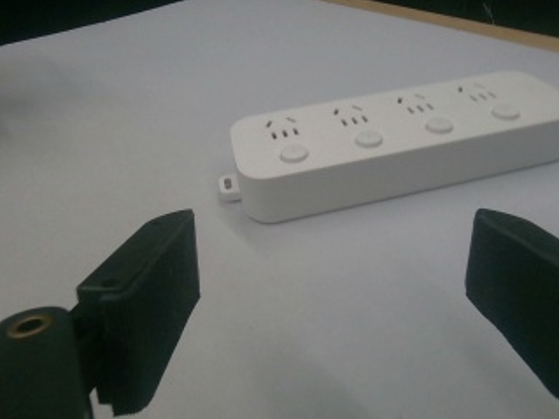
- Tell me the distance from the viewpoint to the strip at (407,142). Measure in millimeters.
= 200
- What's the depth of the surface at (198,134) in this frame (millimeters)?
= 288
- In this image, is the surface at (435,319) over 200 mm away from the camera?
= No.
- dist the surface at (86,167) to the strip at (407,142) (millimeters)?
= 212
